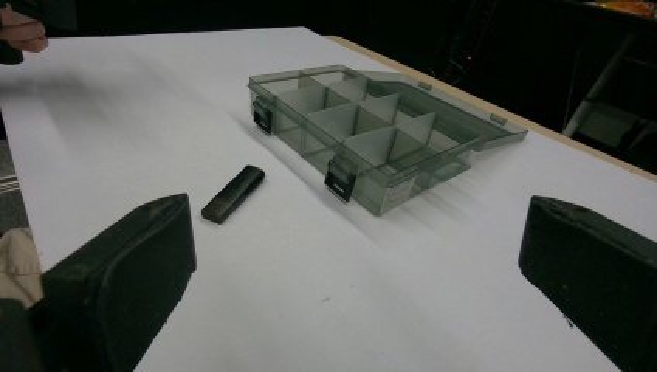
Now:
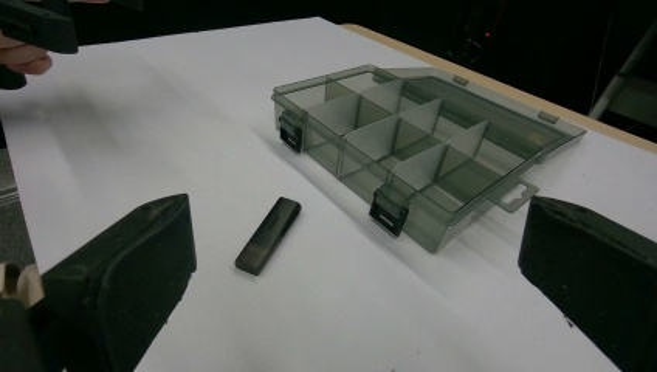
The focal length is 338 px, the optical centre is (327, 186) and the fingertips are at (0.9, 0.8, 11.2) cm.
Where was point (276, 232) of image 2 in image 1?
[240, 191]
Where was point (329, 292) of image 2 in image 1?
[281, 239]
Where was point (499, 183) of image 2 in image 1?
[436, 159]
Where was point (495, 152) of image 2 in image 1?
[442, 141]
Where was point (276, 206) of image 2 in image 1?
[243, 172]
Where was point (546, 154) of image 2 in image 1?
[484, 141]
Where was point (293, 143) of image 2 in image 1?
[265, 126]
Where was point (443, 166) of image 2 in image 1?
[395, 148]
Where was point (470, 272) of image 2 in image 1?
[408, 232]
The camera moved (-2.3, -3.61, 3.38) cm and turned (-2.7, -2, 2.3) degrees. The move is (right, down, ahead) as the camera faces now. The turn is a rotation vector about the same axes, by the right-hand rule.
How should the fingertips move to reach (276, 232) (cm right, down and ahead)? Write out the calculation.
Same point in image 1: (240, 191)
Lens distortion: small
Without the rotation = (240, 191) rotated by (2.7, 2, -2.3) degrees = (252, 178)
Shift in y = 178 - 232 = -54 px
Pixels from centre = 178 - 186 = -8 px
Depth = (focal length × move down - pixels from centre × move ahead) / shift = (338 × (-3.61) - (-8) × 3.38) / (-54) = (-1220.18 - (-27.04)) / (-54) = -1193.14 / (-54) = 22.1 cm
Right of the camera = (x - centre x) × depth / focal length = (276 - 327) × 22.1 / 338 = -3.3 cm
Down from the camera = (y - centre y) × depth / focal length = (232 - 186) × 22.1 / 338 = 3.0 cm
Offset = (right, down, depth) - fingertips = (-3.3, 3.0, 22.1) - (0.9, 0.8, 11.2) = (-4.2, 2.2, 10.9) cm
Between the fingers? no
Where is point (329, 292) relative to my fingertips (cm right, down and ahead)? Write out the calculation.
Same point in image 1: (281, 239)
Lens distortion: small
Without the rotation = (281, 239) rotated by (2.7, 2, -2.3) degrees = (295, 224)
Shift in y = 224 - 292 = -68 px
Pixels from centre = 224 - 186 = 38 px
Depth = (focal length × move down - pixels from centre × move ahead) / shift = (338 × (-3.61) - 38 × 3.38) / (-68) = (-1220.18 - 128.44) / (-68) = -1348.62 / (-68) = 19.8 cm
Right of the camera = (x - centre x) × depth / focal length = (329 - 327) × 19.8 / 338 = 0.1 cm
Down from the camera = (y - centre y) × depth / focal length = (292 - 186) × 19.8 / 338 = 6.2 cm
Offset = (right, down, depth) - fingertips = (0.1, 6.2, 19.8) - (0.9, 0.8, 11.2) = (-0.8, 5.4, 8.6) cm
Between the fingers? no
